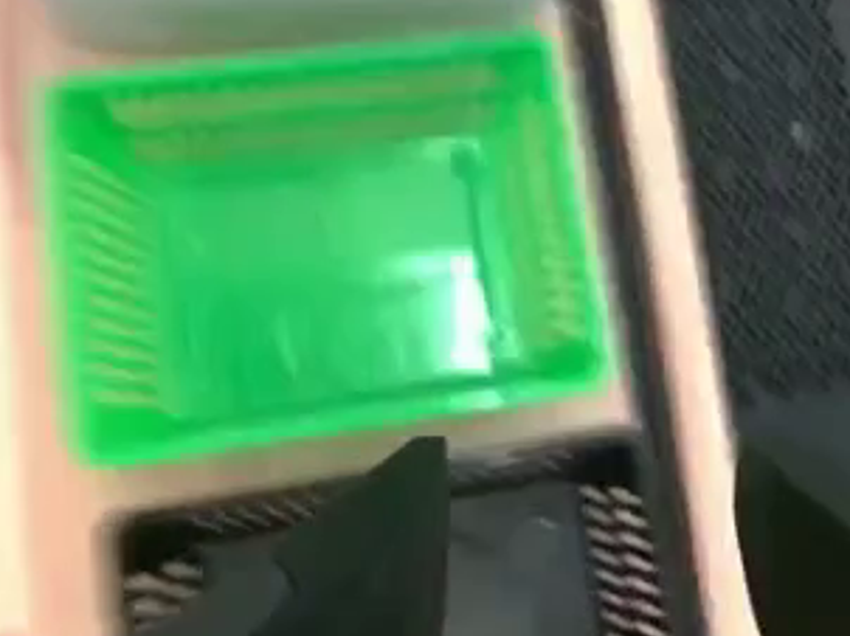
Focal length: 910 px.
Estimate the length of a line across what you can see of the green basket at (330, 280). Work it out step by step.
True span ≈ 15.3 cm
Edges: (58, 276), (580, 211)
Span in the image = √((580 − 58)² + (276 − 211)²) = 526 px
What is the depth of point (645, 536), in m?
0.277
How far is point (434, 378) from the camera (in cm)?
33.3
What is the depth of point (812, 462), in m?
0.092
